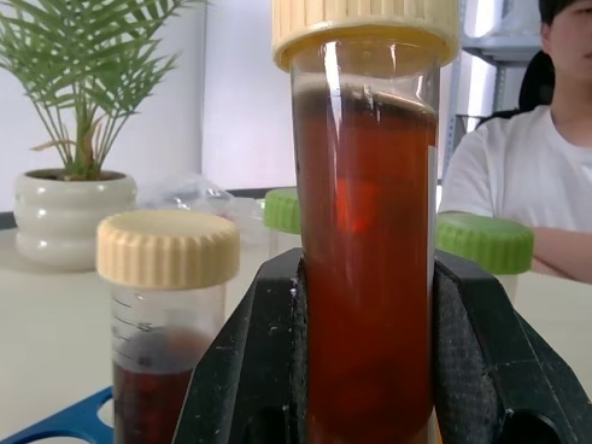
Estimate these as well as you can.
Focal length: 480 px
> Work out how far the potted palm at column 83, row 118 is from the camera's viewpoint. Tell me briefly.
The depth is 42.1 centimeters.
